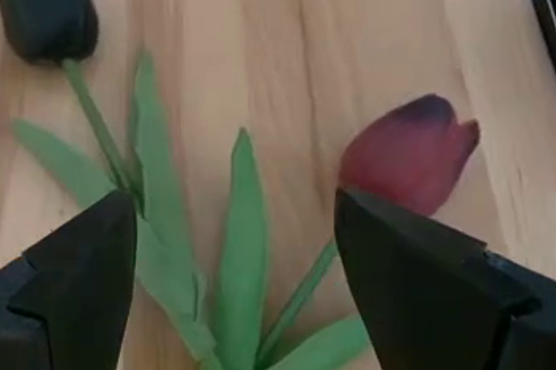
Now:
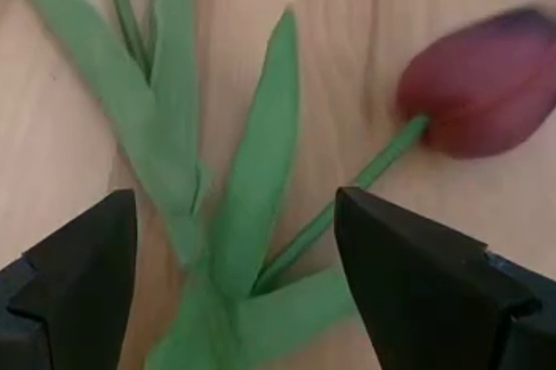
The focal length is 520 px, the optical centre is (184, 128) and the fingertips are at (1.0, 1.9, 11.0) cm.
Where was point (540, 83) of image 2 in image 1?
[447, 159]
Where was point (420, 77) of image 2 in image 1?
[355, 166]
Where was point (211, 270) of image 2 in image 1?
[219, 356]
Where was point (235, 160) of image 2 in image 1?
[221, 260]
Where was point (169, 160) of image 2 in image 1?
[171, 277]
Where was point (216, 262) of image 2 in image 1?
[222, 349]
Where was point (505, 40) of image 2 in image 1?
[413, 130]
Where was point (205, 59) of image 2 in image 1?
[184, 184]
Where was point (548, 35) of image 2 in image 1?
[445, 118]
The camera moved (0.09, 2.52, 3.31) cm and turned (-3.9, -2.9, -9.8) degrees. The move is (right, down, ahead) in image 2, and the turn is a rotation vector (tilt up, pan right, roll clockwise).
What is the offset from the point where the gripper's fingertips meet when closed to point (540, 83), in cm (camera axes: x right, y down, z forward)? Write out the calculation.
Same point in image 1: (447, 159)
Lens distortion: small
Without the rotation = (447, 159) rotated by (3.9, 2.9, 9.8) degrees = (473, 172)
Disparity in y = 172 - 83 = 89 px
Pixels from centre = 172 - 128 = 44 px
Depth = (focal length * move down - pixels from centre * move ahead) / disparity = (520 * 2.52 - 44 * 3.31) / 89 = (1310.4 - 145.64) / 89 = 1164.76 / 89 = 13.1 cm
Right of the camera = (x - centre x) * depth / focal length = (540 - 184) * 13.1 / 520 = 9.0 cm
Down from the camera = (y - centre y) * depth / focal length = (83 - 128) * 13.1 / 520 = -1.1 cm
From the fingertips = (right, down, depth) - fingertips = (9.0, -1.1, 13.1) - (1.0, 1.9, 11.0) = (8.0, -3.0, 2.1) cm
Would the fingertips close on that exact spot? no
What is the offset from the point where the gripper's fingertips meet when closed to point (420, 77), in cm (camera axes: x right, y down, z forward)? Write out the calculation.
Same point in image 1: (355, 166)
Lens distortion: small
Without the rotation = (355, 166) rotated by (3.9, 2.9, 9.8) degrees = (378, 162)
Disparity in y = 162 - 77 = 85 px
Pixels from centre = 162 - 128 = 34 px
Depth = (focal length * move down - pixels from centre * move ahead) / disparity = (520 * 2.52 - 34 * 3.31) / 85 = (1310.4 - 112.54) / 85 = 1197.86 / 85 = 14.1 cm
Right of the camera = (x - centre x) * depth / focal length = (420 - 184) * 14.1 / 520 = 6.4 cm
Down from the camera = (y - centre y) * depth / focal length = (77 - 128) * 14.1 / 520 = -1.4 cm
From the fingertips = (right, down, depth) - fingertips = (6.4, -1.4, 14.1) - (1.0, 1.9, 11.0) = (5.4, -3.3, 3.1) cm
Would the fingertips close on that exact spot? no
